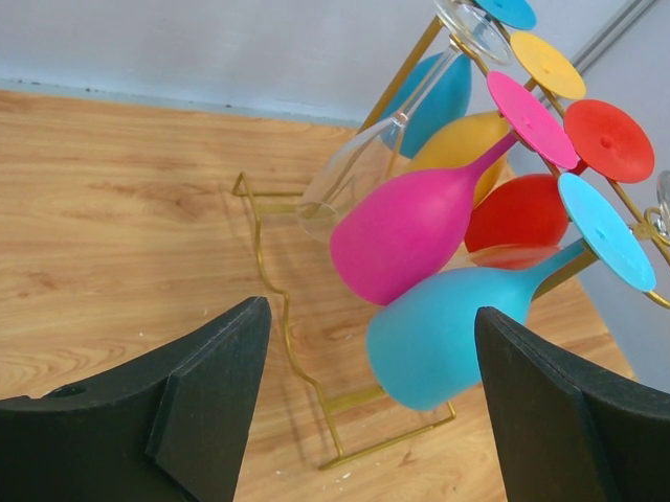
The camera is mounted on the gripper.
> Work out how far the spot at [622, 154] is from the camera's viewpoint.
a. 0.311 m
b. 1.329 m
c. 0.150 m
d. 0.643 m
a
> Work out how far the spot at [120, 448] is from the camera's viewpoint.
a. 0.067 m
b. 0.034 m
c. 0.133 m
d. 0.266 m
a
> Work out how far the spot at [623, 417] is from the camera's viewpoint.
a. 0.059 m
b. 0.030 m
a
